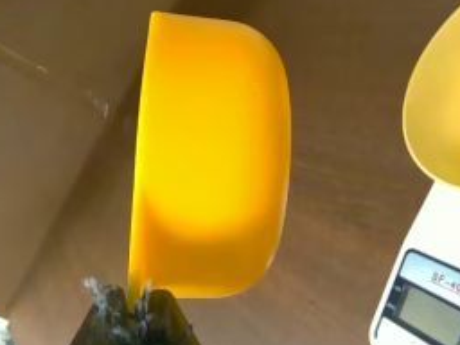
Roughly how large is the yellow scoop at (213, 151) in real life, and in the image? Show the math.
True size ≈ 5.3 cm
Opposite edges: (204, 296), (222, 20)
Apparent size = sqrt((222 - 204)^2 + (296 - 20)^2) = 277 px
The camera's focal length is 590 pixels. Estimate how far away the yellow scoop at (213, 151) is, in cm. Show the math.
Depth = focal length * true size / apparent size = 590 * 5.3 / 277 = 11.3 cm
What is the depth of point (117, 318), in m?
0.080
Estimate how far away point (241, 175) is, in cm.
10.6
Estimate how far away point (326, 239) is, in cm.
42.3
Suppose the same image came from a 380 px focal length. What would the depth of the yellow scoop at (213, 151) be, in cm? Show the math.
Depth = focal length * true size / apparent size = 380 * 5.3 / 277 = 7.3 cm
